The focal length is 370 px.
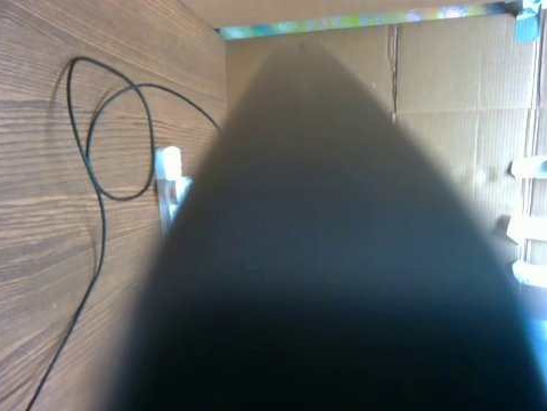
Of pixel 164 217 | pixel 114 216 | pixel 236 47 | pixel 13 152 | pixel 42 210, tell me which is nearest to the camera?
pixel 13 152

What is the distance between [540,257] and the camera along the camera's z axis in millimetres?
890

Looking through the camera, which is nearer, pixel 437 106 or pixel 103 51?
pixel 103 51

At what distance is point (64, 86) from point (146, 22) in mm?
246

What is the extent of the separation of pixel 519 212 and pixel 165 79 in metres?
0.859

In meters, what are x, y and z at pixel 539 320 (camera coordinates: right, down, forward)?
(0.654, 0.282, 0.909)

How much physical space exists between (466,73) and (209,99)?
0.621m

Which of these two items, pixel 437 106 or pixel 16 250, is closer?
pixel 16 250

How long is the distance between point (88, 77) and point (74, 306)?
1.061 feet

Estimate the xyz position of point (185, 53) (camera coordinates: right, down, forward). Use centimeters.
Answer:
(-19.0, -32.7, 79.1)

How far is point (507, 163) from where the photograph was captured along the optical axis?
0.883m

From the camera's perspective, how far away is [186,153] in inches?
31.63

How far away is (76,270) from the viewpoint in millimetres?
508

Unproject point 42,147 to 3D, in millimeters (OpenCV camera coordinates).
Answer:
(-286, -71, 451)

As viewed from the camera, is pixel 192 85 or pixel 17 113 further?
pixel 192 85

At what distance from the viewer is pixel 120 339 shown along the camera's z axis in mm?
600

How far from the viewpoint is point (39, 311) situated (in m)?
0.448

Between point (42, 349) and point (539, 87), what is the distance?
42.54 inches

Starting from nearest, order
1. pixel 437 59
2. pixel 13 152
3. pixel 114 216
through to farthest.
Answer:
1. pixel 13 152
2. pixel 114 216
3. pixel 437 59

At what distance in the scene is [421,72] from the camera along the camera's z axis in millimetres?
905

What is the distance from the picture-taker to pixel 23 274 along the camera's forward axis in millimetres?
427

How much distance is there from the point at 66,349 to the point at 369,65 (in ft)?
2.860

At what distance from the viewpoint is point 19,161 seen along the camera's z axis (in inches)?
16.62
